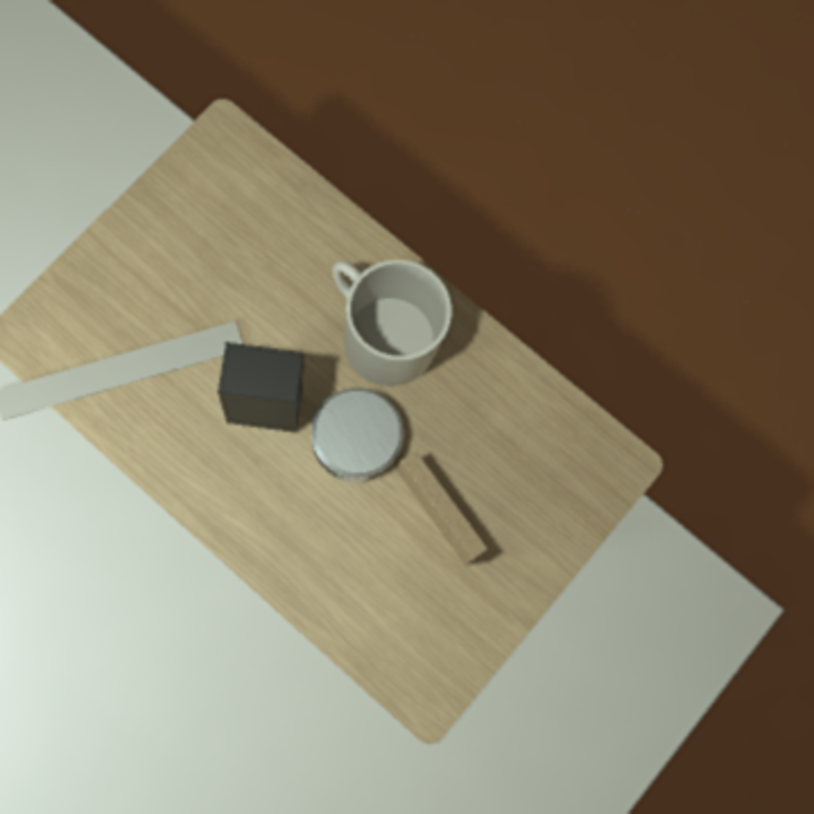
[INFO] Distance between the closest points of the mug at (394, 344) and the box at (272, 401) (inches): 1.9
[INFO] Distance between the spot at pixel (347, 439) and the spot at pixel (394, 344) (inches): 4.4
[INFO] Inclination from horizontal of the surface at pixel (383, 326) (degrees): 0
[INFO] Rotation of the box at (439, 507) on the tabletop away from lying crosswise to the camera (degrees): 54
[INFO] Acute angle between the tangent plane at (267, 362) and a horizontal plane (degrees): 0
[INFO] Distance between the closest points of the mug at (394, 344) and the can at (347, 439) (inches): 0.6
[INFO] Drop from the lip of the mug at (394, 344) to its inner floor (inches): 3.6
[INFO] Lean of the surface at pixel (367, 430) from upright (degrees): 90
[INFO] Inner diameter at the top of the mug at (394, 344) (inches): 3.4
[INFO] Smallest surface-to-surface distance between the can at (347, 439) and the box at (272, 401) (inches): 0.5
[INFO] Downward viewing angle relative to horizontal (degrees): 76
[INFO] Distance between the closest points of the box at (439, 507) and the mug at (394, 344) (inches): 2.9
